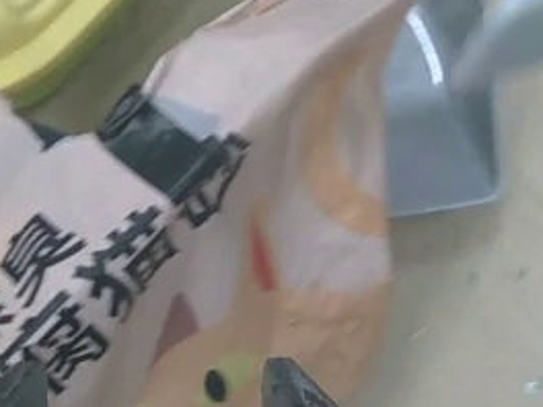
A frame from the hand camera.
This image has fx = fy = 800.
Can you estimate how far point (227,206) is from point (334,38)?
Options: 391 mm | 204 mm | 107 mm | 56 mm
56 mm

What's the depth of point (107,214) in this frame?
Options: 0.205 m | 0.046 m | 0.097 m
0.205 m

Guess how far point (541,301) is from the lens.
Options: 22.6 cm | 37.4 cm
37.4 cm

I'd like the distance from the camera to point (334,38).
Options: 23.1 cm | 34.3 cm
23.1 cm

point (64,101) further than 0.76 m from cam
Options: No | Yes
No

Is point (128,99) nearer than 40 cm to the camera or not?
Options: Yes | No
Yes

